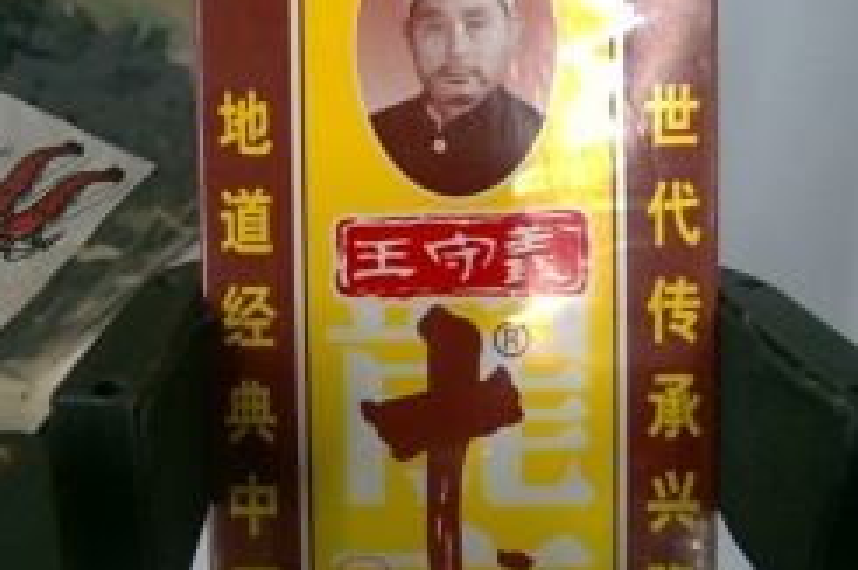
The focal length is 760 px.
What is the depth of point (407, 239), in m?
0.079
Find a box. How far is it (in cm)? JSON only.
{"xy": [453, 285], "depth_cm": 7.9}
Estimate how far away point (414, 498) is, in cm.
7.9
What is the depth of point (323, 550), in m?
0.080
